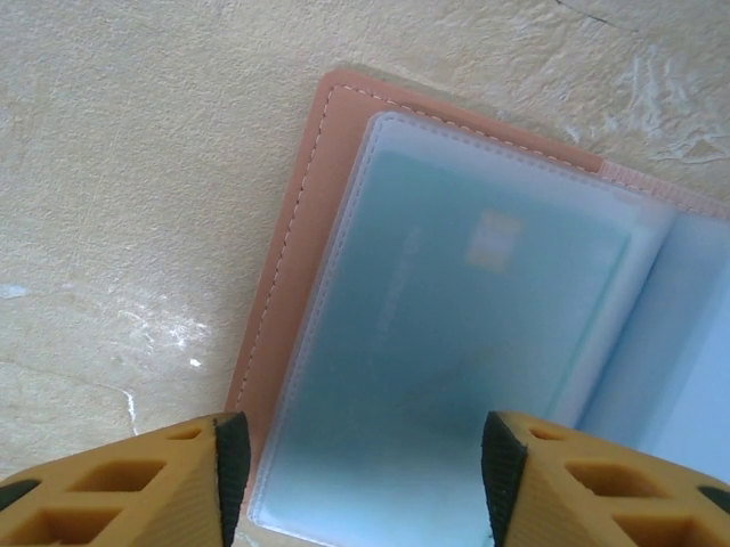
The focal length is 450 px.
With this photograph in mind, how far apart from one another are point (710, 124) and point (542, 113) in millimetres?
34

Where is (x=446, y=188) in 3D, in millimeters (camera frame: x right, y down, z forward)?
(16, -16, 86)

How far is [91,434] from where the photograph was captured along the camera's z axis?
11.1cm

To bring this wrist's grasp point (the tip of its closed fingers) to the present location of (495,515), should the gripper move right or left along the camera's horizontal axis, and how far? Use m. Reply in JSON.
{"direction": "right", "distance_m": 0.025}

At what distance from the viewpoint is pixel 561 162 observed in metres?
0.092

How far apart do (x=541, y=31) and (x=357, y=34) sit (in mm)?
37

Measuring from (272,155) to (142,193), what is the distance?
0.030 metres

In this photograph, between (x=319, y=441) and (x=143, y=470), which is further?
(x=319, y=441)

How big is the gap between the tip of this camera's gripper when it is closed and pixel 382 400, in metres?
0.007

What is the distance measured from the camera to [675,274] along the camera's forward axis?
87 mm

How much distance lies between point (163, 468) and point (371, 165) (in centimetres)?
6.3

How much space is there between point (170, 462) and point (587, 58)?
4.20 inches

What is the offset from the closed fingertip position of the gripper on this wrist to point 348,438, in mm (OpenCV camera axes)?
(-4, 3, 5)

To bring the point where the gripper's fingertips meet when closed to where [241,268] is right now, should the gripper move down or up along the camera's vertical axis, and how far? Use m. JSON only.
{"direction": "up", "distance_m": 0.034}

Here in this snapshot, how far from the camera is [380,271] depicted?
90 millimetres

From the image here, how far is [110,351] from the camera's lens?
106 mm

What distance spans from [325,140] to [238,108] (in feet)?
0.064

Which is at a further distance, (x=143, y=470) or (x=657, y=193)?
(x=657, y=193)

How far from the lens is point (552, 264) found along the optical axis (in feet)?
0.290

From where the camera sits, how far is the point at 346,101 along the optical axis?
92 millimetres

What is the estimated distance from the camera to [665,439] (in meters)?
0.093

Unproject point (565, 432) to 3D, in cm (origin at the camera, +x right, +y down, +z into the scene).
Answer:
(3.6, 2.9, 7.9)

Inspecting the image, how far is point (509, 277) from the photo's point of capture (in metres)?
0.089

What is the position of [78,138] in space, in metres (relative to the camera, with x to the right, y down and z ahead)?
(-0.061, -0.028, 0.095)
